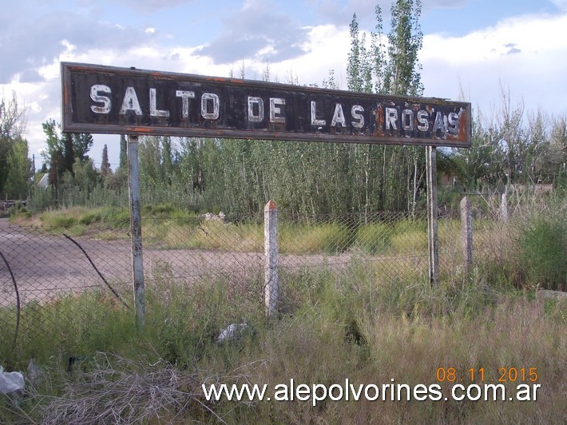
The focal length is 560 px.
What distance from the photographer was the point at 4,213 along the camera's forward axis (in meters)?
30.4

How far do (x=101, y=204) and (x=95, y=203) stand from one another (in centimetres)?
45

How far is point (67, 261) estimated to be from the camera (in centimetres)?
1170

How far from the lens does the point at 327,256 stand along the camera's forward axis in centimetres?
716

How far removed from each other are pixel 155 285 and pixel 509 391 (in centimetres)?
367

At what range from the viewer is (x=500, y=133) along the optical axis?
2144cm

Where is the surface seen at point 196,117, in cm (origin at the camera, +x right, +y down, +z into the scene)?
(-88, -96, 558)

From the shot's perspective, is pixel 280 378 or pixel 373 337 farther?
pixel 373 337

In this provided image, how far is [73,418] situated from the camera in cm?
362

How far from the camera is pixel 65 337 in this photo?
16.0ft

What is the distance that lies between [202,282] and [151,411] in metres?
2.44

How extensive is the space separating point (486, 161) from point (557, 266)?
14.6 metres

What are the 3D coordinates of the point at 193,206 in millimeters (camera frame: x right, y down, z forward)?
(-3146, -210, 19453)

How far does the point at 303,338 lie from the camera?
187 inches

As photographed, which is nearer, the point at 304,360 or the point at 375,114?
the point at 304,360

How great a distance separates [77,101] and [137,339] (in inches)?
84.7

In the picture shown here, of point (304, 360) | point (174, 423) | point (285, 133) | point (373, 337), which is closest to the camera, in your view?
point (174, 423)

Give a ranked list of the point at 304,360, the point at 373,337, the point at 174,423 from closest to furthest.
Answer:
the point at 174,423 < the point at 304,360 < the point at 373,337

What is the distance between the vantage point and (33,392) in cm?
400

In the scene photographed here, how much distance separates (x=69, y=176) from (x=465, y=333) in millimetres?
30977

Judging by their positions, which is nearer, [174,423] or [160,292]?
[174,423]

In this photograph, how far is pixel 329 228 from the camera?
34.1 ft

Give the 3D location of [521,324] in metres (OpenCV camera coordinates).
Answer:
(2.30, 1.09, 5.39)
